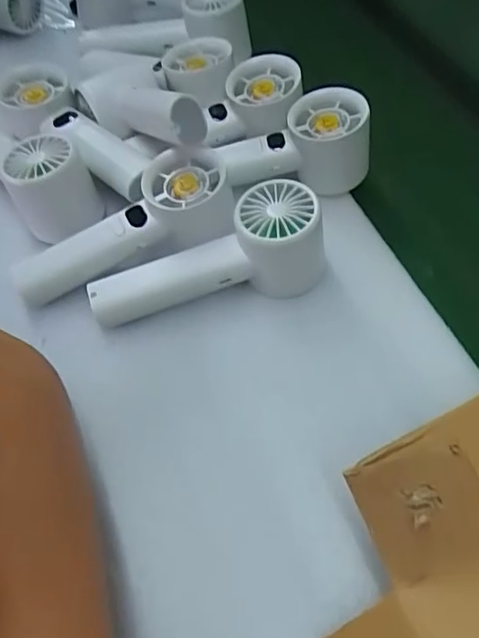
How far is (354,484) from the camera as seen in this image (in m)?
0.24

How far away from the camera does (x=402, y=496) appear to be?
0.23 m

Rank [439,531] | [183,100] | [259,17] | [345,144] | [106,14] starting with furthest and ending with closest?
1. [259,17]
2. [106,14]
3. [345,144]
4. [183,100]
5. [439,531]

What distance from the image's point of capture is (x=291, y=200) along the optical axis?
362mm

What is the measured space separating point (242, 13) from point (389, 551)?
17.31 inches

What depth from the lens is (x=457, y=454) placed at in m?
0.21

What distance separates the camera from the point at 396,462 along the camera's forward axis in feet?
0.75

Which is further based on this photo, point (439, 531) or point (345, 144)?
point (345, 144)

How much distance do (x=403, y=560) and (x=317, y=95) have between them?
0.33 meters

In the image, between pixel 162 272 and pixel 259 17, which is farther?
pixel 259 17

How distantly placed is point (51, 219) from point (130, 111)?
9.4cm

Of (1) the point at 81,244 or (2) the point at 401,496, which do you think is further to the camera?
(1) the point at 81,244

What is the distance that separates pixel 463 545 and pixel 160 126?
303 mm

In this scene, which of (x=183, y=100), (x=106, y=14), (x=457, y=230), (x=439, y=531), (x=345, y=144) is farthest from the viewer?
(x=457, y=230)

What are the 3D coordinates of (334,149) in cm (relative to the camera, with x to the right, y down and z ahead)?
(6.8, -12.1, 40.8)

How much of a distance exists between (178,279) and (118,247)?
4.4 centimetres

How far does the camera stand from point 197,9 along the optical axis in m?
0.49

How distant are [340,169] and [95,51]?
0.24 metres

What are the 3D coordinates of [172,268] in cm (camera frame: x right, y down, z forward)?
(-4.4, -3.3, 37.5)

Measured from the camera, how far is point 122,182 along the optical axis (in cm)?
40.1

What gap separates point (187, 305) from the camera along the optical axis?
1.246 ft

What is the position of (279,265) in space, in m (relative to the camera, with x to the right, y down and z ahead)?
(0.026, -0.034, 0.366)

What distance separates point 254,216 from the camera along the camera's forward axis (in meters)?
0.36
